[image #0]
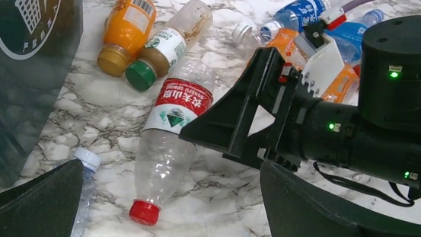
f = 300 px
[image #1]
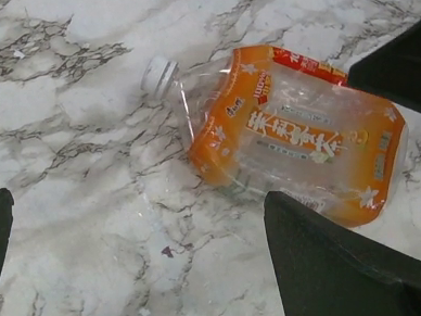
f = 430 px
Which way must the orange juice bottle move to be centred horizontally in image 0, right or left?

right

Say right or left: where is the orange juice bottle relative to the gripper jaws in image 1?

right

